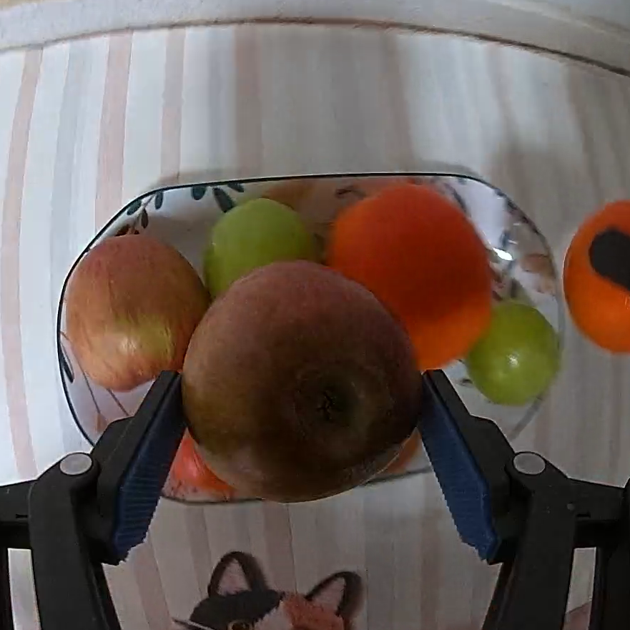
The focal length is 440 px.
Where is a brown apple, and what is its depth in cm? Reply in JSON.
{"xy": [297, 377], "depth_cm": 8.8}
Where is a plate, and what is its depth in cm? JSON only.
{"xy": [179, 216], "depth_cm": 21.1}
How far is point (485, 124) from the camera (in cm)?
26.8
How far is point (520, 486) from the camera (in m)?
0.063
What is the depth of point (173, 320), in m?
0.164
